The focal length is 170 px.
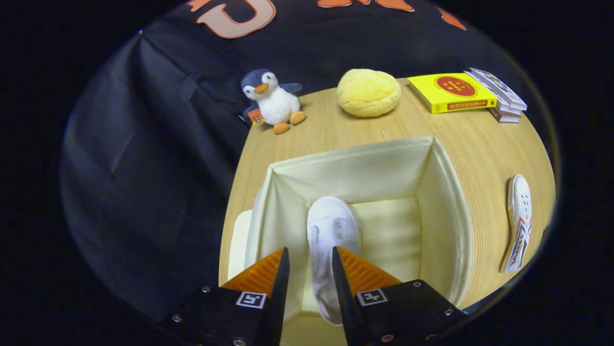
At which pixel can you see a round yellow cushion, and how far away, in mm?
[368,92], 334 mm

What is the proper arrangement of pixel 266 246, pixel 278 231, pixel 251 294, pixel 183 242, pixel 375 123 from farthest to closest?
pixel 183 242 → pixel 375 123 → pixel 278 231 → pixel 266 246 → pixel 251 294

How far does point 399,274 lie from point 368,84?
1.444ft

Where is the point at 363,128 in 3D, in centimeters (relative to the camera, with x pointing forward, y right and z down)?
(40.7, 14.1, -13.1)

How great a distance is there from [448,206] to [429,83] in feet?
1.606

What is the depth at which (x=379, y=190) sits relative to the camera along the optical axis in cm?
24.1

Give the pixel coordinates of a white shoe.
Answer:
[330, 231]

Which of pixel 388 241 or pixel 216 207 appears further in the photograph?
pixel 216 207

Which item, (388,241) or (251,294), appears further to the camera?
(388,241)

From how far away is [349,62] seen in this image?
524 millimetres

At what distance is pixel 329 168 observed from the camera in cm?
19.7

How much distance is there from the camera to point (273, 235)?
0.185m

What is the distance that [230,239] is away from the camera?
1.241 feet

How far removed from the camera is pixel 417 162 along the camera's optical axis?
170 mm

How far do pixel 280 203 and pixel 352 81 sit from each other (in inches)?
14.05

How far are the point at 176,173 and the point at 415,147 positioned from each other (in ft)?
2.777

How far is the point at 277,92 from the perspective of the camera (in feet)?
1.399

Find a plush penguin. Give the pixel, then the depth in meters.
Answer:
(272, 101), 0.435 meters

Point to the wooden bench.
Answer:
[470, 143]

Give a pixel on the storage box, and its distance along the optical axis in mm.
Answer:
[441,195], 139 mm

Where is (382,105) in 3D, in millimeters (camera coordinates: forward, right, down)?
(351, 178, -186)

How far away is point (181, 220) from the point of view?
585 millimetres

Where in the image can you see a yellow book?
(451, 92)
